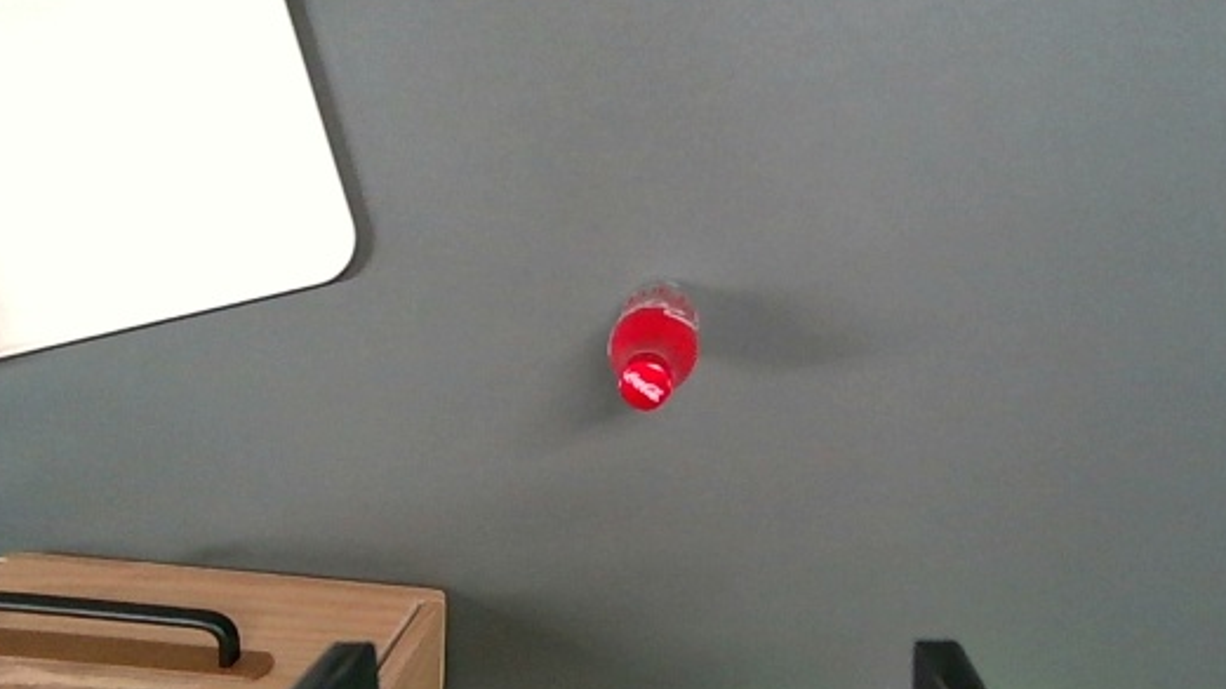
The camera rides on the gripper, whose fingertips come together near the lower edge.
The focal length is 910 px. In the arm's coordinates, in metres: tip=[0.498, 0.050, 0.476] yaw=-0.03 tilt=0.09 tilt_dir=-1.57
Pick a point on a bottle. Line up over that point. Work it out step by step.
Bottle: pixel (653, 339)
Spot straight below the gripper: (679, 275)
Error right in the picture ≈ -0.012 m
Error up in the picture ≈ -0.017 m
Picture right, in the arm's axes = (cos(yaw), sin(yaw)) = (cos(-0.03), sin(-0.03)) = (1.000, -0.030)
Picture up, in the arm's axes = (-sin(yaw), cos(yaw)) = (0.030, 1.000)
Move = error right × picture right + error up × picture up = -0.012 × (1.000, -0.030) + (-0.017) × (0.030, 1.000) = (-0.013, -0.017) m
Target = tip + move = (0.498, 0.050) + (-0.013, -0.017) = (0.485, 0.033) m
Length of the move = √((-0.013)² + (-0.017)²) = 0.021 m
Lined up to begin with (within 0.02 m)? 0.021 ≥ 0.02, so no
